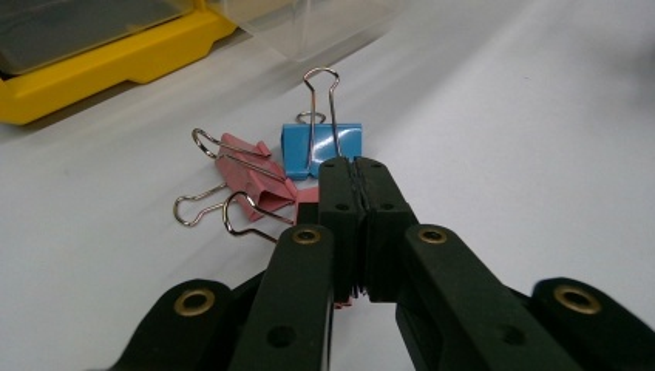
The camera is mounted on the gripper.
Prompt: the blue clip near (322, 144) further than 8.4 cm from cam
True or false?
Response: True.

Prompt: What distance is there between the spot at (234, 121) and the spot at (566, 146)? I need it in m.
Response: 0.212 m.

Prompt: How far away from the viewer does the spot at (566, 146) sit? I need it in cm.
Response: 21.7 cm.

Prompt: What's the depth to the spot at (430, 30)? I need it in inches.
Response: 11.6 in.

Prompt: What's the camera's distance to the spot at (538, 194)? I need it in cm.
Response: 18.8 cm.

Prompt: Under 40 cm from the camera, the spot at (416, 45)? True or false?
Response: True.

